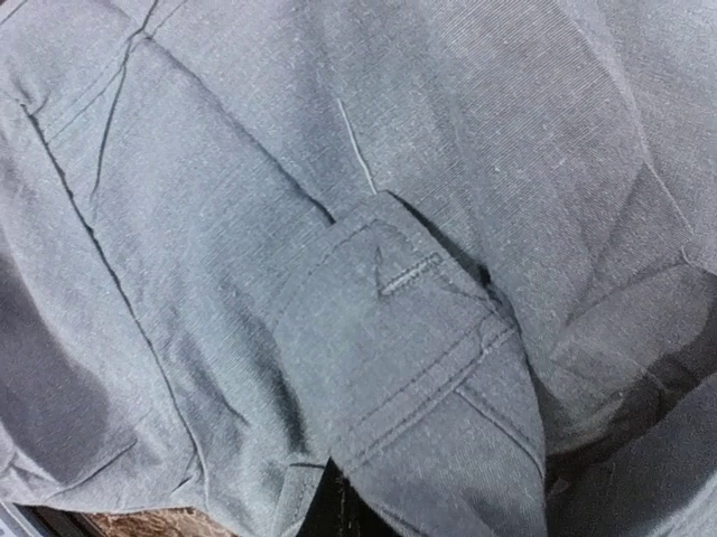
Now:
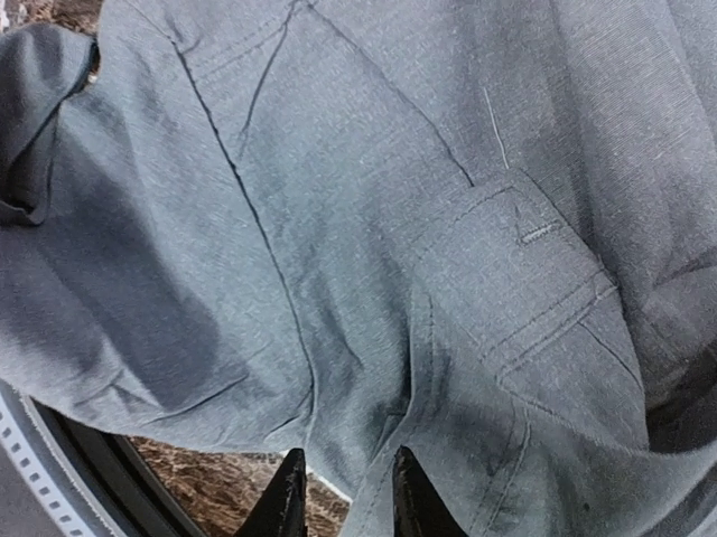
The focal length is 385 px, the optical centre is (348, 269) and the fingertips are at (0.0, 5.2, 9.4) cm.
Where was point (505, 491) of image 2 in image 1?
out of view
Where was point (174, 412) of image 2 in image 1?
[70, 486]
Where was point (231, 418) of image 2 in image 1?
[123, 488]
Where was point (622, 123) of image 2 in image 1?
[504, 127]
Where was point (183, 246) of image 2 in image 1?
[57, 319]
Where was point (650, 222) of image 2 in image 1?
[552, 251]
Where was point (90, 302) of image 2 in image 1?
out of view
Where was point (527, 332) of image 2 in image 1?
[379, 417]
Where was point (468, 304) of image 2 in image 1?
[316, 383]
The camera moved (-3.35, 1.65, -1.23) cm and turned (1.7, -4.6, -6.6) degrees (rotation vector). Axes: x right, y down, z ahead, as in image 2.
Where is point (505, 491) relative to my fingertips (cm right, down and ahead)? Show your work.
In image 1: out of view, so can't triangulate
Depth by eye ≈ 9.2 cm
Right of the camera ≈ 4.6 cm
Down from the camera ≈ 6.5 cm
Offset = (right, down, depth) - fingertips = (4.6, 6.5, 9.2) - (0.0, 5.2, 9.4) = (4.6, 1.3, -0.2) cm
Would the fingertips close on that exact spot? maybe
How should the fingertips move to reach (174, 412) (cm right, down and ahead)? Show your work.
In image 1: (70, 486)
Lens distortion: too large to triangulate
Depth by eye ≈ 10.1 cm
Right of the camera ≈ -5.2 cm
Down from the camera ≈ 4.3 cm
Offset = (right, down, depth) - fingertips = (-5.2, 4.3, 10.1) - (0.0, 5.2, 9.4) = (-5.2, -0.9, 0.7) cm
Would the fingertips close on that exact spot? no
